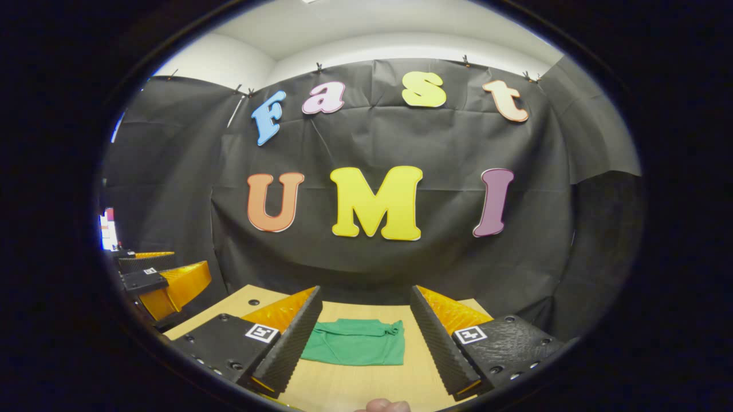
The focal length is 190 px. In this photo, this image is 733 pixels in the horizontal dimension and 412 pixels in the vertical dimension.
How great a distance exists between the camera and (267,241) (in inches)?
30.02

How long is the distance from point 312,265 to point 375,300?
33.5 centimetres

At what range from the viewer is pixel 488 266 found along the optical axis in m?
0.633

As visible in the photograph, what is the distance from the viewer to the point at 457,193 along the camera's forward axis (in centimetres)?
62.8

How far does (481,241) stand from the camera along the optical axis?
629 millimetres

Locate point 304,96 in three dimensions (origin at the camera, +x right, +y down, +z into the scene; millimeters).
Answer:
(-344, -699, 759)

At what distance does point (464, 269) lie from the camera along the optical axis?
2.183 ft

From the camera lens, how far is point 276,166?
2.537 ft

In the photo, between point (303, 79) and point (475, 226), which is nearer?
point (475, 226)

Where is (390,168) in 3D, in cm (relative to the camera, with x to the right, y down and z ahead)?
(8.4, -18.5, 68.1)

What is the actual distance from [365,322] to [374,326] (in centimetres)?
4.1

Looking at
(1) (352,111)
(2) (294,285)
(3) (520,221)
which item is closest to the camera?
(3) (520,221)

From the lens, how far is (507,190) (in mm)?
577

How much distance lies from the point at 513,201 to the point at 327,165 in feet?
2.628

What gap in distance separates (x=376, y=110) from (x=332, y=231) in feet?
2.036

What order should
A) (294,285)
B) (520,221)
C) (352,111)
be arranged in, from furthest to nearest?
(294,285) → (352,111) → (520,221)

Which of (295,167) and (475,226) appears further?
(295,167)

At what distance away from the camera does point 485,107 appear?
1.890ft

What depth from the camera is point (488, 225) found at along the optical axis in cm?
61.0

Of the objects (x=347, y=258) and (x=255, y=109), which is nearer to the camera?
(x=347, y=258)

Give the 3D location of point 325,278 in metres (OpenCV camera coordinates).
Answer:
(-0.190, 0.342, 0.751)

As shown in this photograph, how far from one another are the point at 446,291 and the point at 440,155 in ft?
2.146

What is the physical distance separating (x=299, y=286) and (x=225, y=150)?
993 mm
